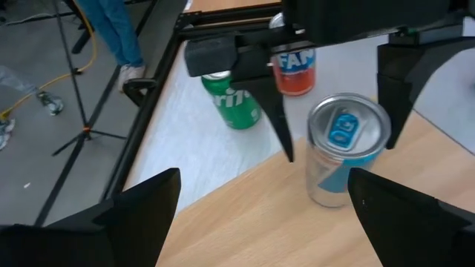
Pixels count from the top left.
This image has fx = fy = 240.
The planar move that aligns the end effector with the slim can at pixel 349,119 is 6.9 cm right and 0.7 cm up.
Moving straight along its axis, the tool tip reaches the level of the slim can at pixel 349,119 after 7.1 cm.
